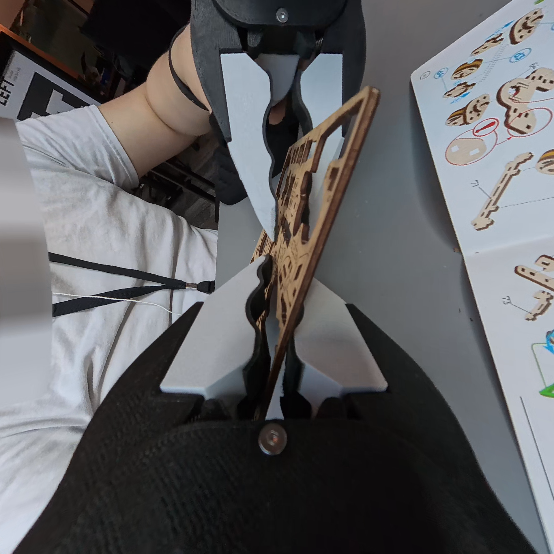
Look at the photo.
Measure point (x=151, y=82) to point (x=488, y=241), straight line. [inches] I'd say 16.8 in.
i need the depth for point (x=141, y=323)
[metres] Somewhere near 0.296 m.
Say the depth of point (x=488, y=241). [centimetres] Looks like 12.3 cm.
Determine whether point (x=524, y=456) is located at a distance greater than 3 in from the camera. yep
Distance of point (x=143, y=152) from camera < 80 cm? yep
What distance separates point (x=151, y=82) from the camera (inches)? About 12.6 in.
